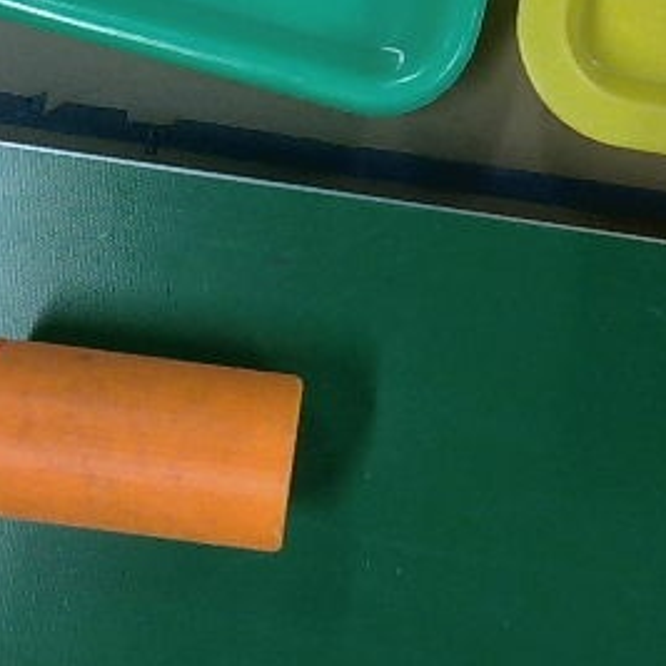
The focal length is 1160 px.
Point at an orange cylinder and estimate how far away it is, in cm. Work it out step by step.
Position in the image: (78, 437)
Edge pixels: (115, 529), (137, 358)
Size in pixels = √((137 − 115)² + (529 − 358)²) = 172 px
True size ≈ 4.3 cm
Depth = focal length × true size ÷ size in pixels = 1160 × 4.3 ÷ 172 = 29.0 cm
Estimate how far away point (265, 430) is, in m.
0.28
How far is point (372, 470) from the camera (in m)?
0.32
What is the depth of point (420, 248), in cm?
30.9
